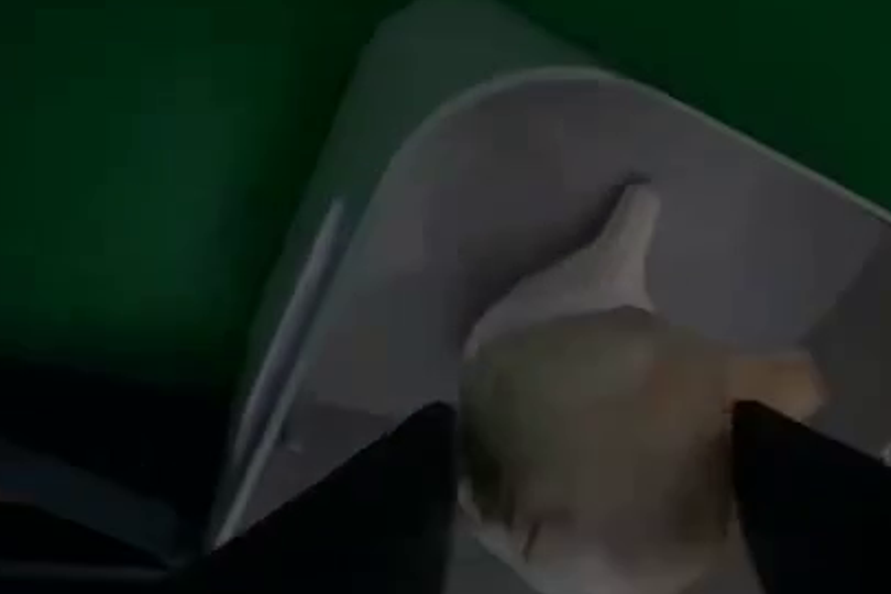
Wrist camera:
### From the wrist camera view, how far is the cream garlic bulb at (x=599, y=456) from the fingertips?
10 mm

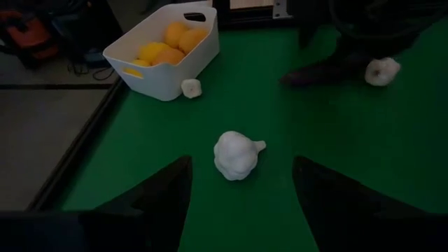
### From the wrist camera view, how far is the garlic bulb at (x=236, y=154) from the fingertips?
151 mm

